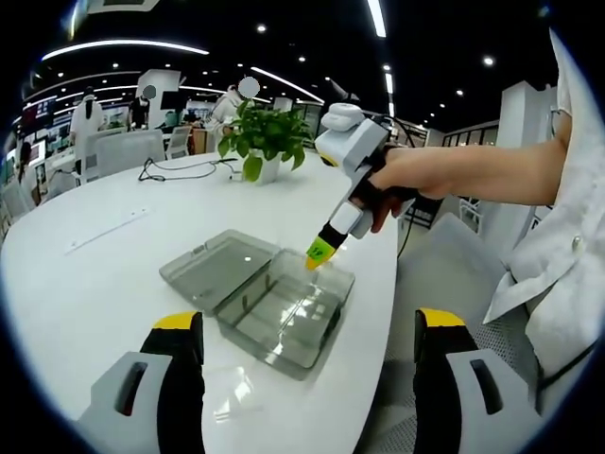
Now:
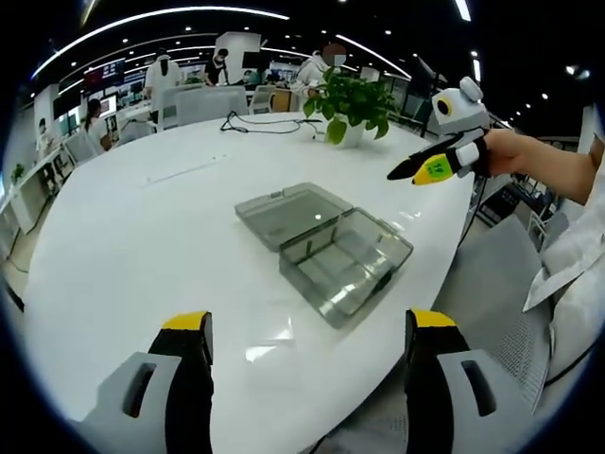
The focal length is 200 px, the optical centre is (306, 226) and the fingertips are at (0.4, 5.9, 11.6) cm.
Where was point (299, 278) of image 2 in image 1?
[242, 339]
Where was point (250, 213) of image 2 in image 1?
[175, 275]
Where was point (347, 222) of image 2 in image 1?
[278, 266]
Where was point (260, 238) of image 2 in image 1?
[191, 303]
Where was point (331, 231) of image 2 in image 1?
[264, 279]
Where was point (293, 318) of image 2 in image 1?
[252, 378]
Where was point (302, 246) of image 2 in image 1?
[238, 303]
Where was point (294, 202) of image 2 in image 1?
[219, 254]
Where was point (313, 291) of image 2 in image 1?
[261, 350]
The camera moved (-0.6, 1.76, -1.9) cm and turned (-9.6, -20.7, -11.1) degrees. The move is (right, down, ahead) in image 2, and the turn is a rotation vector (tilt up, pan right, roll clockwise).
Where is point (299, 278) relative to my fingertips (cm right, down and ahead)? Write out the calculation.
Same point in image 1: (242, 339)
Lens distortion: too large to triangulate
Depth by eye ≈ 21.4 cm
Right of the camera ≈ -0.9 cm
Down from the camera ≈ 5.8 cm
Offset = (right, down, depth) - fingertips = (-0.9, 5.8, 21.4) - (0.4, 5.9, 11.6) = (-1.3, -0.1, 9.8) cm
Would the fingertips close on that exact spot? no
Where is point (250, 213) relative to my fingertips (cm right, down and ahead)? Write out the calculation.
Same point in image 1: (175, 275)
Lens distortion: too large to triangulate
Depth by eye ≈ 29.8 cm
Right of the camera ≈ -8.7 cm
Down from the camera ≈ -2.0 cm
Offset = (right, down, depth) - fingertips = (-8.7, -2.0, 29.8) - (0.4, 5.9, 11.6) = (-9.1, -7.9, 18.2) cm
Would the fingertips close on that exact spot? no
